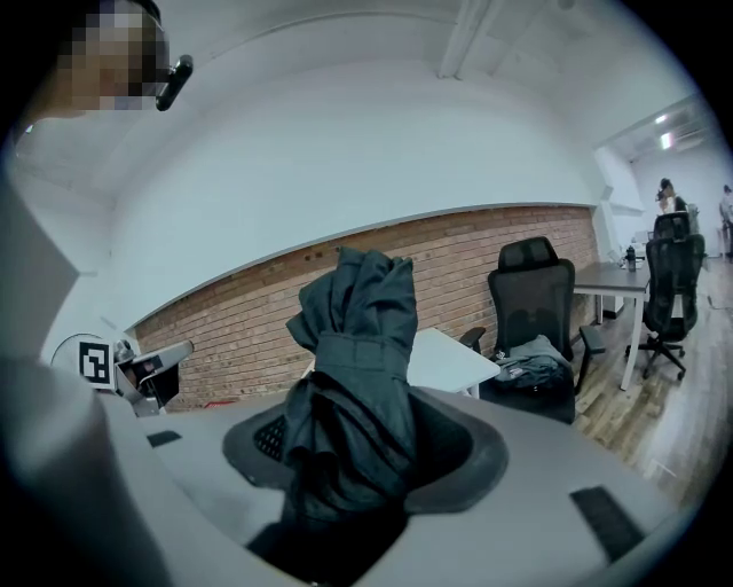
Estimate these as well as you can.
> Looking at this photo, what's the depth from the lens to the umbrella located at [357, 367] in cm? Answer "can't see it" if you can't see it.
9.5
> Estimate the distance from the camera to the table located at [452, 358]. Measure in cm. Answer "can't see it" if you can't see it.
61.9
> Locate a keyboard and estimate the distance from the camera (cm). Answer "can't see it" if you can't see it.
can't see it
